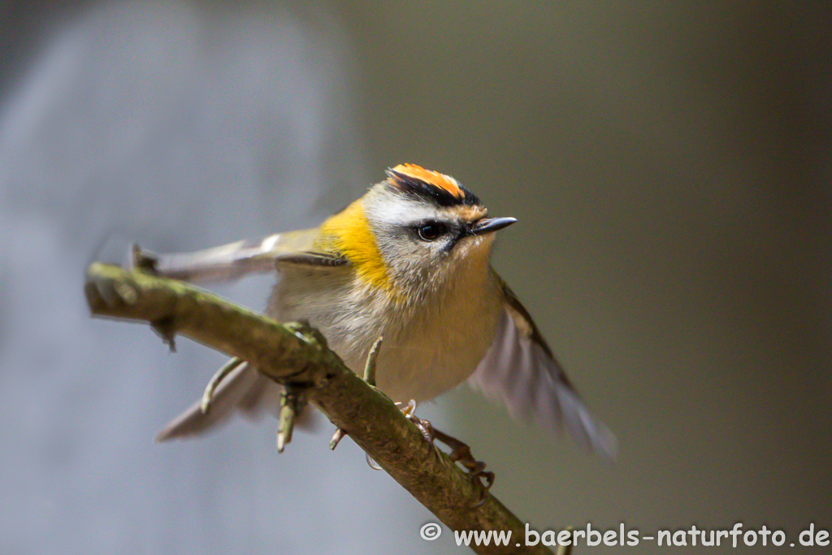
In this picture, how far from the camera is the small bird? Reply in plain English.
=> Maybe 14.4 cm.
